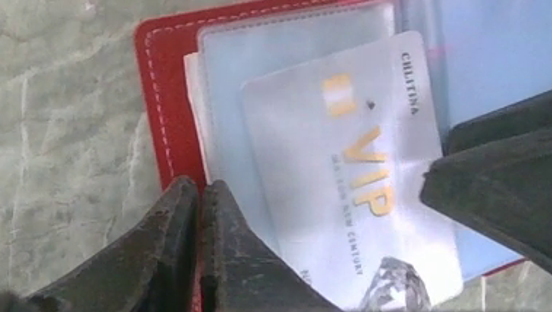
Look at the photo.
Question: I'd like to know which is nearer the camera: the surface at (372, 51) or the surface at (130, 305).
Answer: the surface at (130, 305)

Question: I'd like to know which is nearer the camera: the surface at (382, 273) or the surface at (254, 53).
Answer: the surface at (254, 53)

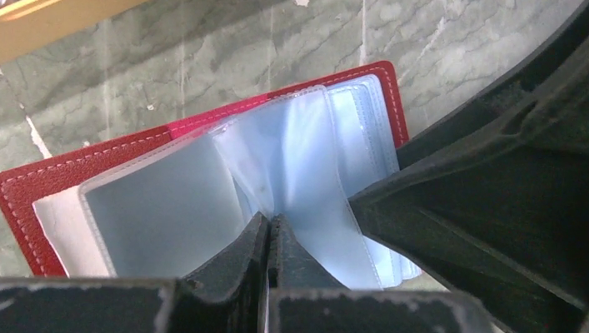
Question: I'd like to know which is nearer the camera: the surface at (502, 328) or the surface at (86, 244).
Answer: the surface at (502, 328)

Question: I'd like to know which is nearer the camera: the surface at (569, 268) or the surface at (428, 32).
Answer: the surface at (569, 268)

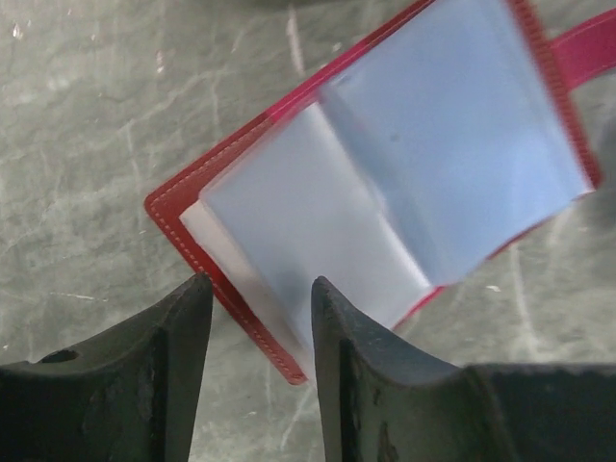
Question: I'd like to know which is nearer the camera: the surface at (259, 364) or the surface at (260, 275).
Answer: the surface at (260, 275)

